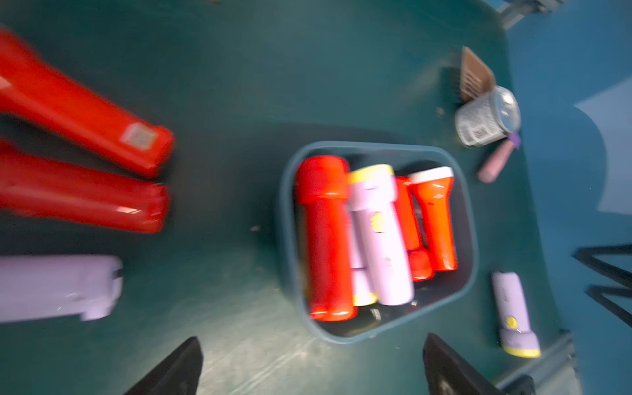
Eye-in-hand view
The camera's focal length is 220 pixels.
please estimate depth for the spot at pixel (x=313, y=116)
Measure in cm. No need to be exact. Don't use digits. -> twenty-seven centimetres
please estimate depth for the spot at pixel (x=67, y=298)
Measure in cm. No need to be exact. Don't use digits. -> fourteen centimetres
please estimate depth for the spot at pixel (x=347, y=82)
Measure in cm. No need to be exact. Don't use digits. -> thirty centimetres
